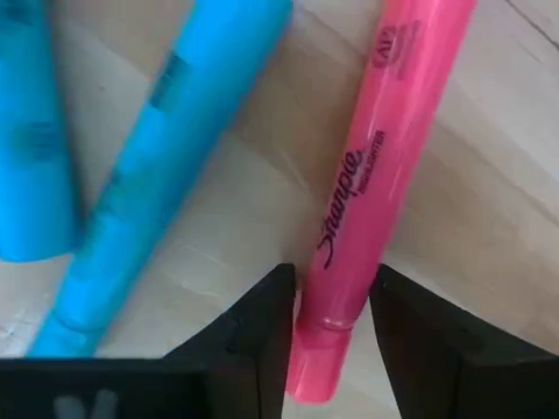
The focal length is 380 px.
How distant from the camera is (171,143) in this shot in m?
0.083

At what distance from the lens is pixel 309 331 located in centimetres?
9.7

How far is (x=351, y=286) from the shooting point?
91 millimetres

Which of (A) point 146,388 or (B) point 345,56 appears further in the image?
(B) point 345,56

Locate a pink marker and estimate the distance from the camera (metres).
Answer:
(369, 199), 0.083 metres

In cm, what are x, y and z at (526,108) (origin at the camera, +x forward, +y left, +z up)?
(9.4, -6.4, 2.6)

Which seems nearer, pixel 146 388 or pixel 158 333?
pixel 146 388

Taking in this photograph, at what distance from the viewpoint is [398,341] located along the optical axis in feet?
0.265

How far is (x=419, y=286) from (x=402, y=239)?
2.2cm

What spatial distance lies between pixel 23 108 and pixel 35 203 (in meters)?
0.021

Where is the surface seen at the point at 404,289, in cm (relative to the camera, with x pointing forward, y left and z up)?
(8.4, -2.8, -1.8)

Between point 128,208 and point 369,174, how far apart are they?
0.181 feet

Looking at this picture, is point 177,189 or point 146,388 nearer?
point 146,388

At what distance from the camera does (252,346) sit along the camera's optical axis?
61 millimetres

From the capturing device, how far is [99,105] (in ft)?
0.314

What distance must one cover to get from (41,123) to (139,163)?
2.4 cm

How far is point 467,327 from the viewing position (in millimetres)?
65

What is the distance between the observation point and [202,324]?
0.378ft
